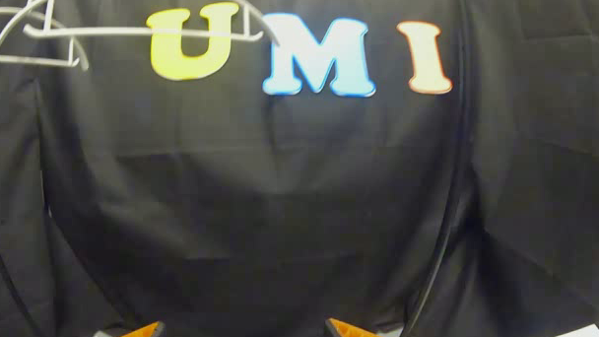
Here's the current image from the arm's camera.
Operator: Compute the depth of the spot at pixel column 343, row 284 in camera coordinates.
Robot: ~102.7 cm.
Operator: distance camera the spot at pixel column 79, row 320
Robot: ~86.1 cm.
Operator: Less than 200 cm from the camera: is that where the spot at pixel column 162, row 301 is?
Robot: Yep.
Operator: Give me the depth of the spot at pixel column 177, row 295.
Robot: ~92.5 cm.
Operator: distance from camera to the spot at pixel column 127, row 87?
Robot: ~88.3 cm.
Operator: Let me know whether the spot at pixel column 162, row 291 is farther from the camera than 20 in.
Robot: Yep.
